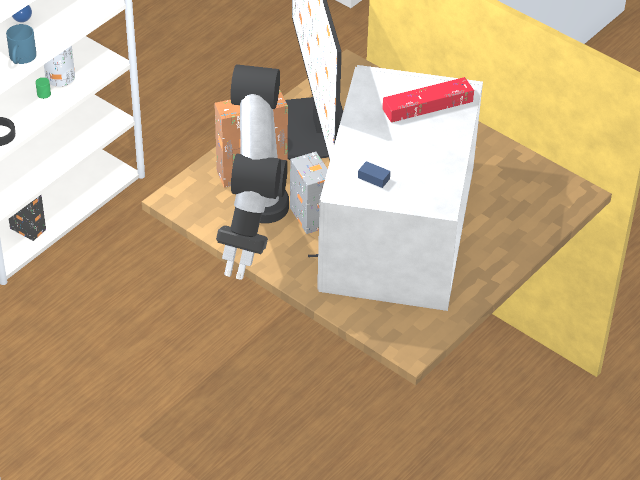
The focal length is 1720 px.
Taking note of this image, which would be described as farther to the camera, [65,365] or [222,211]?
[65,365]

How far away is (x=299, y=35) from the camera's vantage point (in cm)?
426.9

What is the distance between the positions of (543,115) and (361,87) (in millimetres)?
572

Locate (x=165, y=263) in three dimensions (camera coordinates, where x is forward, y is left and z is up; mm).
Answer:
(4978, 447, -68)

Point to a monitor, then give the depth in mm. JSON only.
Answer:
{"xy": [324, 79], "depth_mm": 3937}

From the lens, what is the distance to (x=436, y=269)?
3749 mm

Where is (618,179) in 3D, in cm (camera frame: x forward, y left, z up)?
(422.2, -73.3, 14.8)

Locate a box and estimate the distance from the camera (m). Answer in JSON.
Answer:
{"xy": [307, 189], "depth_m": 3.893}

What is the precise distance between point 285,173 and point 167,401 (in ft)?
3.045

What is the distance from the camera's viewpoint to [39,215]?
16.337 feet

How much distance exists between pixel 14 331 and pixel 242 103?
1.458 m

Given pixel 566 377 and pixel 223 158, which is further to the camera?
pixel 566 377

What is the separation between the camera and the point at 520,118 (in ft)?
14.226

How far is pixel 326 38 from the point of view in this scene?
383.9 cm

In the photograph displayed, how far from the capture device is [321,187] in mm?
3908

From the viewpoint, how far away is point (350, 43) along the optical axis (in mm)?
5703

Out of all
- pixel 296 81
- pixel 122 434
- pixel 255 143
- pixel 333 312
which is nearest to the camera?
pixel 255 143

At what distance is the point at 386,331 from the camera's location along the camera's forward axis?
12.430 feet

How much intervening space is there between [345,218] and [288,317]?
3.899 feet
